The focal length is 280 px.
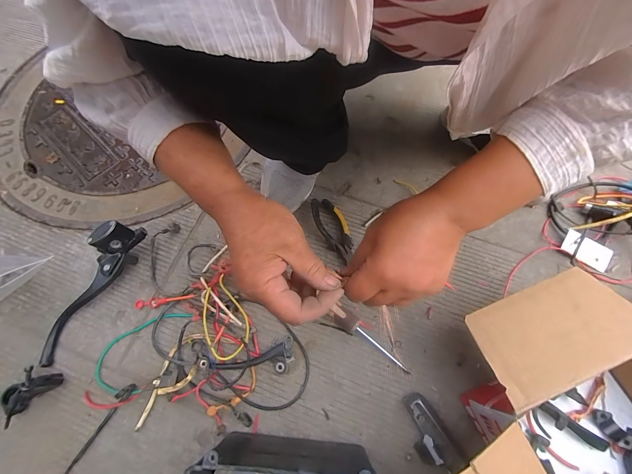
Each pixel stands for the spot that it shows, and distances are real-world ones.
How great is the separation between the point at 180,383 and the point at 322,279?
29.9 cm

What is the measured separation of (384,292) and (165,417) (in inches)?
14.84

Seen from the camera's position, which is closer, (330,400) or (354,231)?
(330,400)

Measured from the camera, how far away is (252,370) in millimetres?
417

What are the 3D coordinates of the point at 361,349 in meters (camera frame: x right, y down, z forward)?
(0.068, 0.170, 0.427)

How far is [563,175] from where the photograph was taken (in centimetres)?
21.0

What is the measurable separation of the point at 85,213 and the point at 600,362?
778 millimetres

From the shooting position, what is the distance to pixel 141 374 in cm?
42.2

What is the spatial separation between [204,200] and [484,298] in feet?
1.43

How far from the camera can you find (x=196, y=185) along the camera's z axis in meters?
0.24

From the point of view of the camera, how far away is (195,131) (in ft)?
0.80

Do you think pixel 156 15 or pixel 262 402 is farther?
pixel 262 402

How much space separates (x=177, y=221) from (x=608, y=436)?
70.0cm

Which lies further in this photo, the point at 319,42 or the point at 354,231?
the point at 354,231

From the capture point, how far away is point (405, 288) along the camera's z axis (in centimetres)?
24.0

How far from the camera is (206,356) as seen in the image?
412 millimetres

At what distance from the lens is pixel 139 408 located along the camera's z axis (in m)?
0.41

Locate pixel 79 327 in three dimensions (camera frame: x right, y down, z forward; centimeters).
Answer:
(-37.2, 14.3, 44.6)

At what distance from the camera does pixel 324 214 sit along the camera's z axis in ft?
1.64

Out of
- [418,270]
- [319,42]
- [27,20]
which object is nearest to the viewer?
[319,42]

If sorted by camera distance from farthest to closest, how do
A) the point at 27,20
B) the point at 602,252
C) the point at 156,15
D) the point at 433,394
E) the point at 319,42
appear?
the point at 27,20 → the point at 602,252 → the point at 433,394 → the point at 319,42 → the point at 156,15

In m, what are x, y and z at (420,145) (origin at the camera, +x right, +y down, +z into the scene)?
(0.207, -0.183, 0.562)

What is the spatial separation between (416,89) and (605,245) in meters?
0.45
